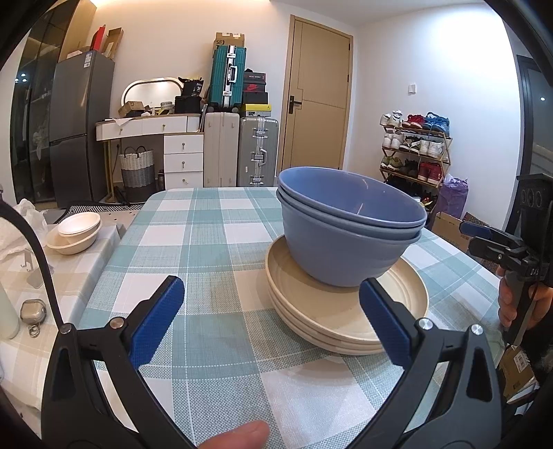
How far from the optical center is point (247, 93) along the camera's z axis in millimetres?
2021

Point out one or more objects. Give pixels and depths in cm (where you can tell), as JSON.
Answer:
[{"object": "checked table", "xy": [207, 241], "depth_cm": 39.6}, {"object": "shoe rack", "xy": [414, 152], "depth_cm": 173.4}, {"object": "cardboard box", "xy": [447, 224], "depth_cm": 128.6}, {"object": "side table", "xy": [20, 269]}]

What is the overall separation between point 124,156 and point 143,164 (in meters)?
0.243

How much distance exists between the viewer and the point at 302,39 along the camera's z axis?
223.9 cm

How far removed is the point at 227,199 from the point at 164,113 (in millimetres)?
1811

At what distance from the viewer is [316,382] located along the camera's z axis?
6.14 inches

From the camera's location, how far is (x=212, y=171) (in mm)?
2130

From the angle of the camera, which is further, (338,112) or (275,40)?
(338,112)

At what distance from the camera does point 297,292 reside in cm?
25.0

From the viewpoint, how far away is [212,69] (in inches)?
69.77

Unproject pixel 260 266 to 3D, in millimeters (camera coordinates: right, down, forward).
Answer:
(-19, 80, 339)

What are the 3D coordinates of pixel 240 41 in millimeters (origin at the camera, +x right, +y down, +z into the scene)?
(-370, -2053, 1827)

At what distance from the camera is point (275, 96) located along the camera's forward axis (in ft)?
8.210

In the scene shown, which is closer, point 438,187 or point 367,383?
point 367,383

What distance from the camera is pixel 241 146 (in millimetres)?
2111

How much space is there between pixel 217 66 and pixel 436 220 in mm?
2514

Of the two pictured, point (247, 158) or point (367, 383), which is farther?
point (247, 158)

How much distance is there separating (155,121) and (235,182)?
109.9 centimetres
